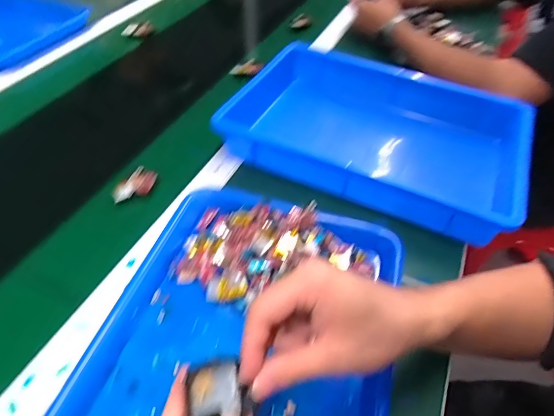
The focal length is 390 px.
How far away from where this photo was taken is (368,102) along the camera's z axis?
1.987 ft

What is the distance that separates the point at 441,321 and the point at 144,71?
134.8cm

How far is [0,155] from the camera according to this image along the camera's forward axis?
2.682ft

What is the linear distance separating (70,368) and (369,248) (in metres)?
0.310

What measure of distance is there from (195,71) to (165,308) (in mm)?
1135

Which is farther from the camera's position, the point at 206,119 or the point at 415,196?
the point at 206,119

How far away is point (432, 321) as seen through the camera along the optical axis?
0.258m

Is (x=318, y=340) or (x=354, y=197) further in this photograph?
(x=354, y=197)

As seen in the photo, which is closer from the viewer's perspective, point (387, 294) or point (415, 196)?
point (387, 294)

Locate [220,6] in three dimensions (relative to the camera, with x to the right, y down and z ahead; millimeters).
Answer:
(-189, -681, 1313)

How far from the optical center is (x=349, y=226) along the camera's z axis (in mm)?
426

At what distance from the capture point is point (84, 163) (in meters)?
0.917

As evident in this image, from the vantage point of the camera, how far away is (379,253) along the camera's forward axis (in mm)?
425

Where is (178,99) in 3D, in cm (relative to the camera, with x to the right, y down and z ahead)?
(-36.1, -39.6, 142.4)

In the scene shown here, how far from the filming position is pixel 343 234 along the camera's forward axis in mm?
430

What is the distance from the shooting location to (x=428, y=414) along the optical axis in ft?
1.102

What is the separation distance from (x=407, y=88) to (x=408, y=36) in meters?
0.204

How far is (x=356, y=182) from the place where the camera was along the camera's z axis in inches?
17.47

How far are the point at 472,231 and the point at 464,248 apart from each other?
36 millimetres

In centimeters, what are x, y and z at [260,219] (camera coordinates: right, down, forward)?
(-1.8, 1.2, 43.2)

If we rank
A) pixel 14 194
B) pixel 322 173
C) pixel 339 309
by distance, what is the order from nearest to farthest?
1. pixel 339 309
2. pixel 322 173
3. pixel 14 194

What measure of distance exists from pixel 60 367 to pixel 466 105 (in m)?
0.570

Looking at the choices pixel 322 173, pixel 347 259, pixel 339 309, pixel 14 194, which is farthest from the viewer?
pixel 14 194
